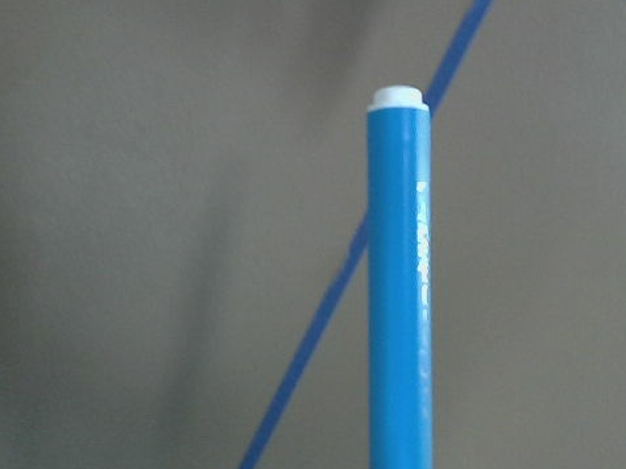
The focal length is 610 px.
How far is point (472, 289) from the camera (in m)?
0.355
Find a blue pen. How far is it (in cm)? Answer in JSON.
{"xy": [397, 115], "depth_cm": 14.7}
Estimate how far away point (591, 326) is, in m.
0.396
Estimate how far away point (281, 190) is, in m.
0.296
